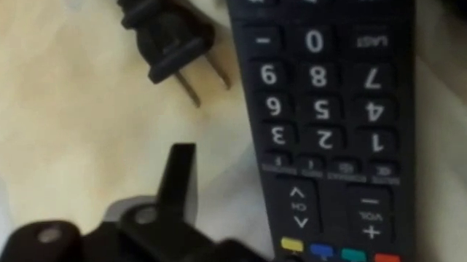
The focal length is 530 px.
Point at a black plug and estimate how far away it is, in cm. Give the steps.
Location: (174, 32)
Endpoints: (137, 47), (200, 16)
Span in the image = √((200 - 137)² + (47 - 16)²) = 70 px
True span ≈ 2.2 cm
Distance = focal length · true span / span in the image = 530 · 2.2 / 70 = 16.7 cm
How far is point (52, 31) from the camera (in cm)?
18.0
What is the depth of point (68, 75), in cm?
18.6
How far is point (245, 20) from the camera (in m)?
0.14
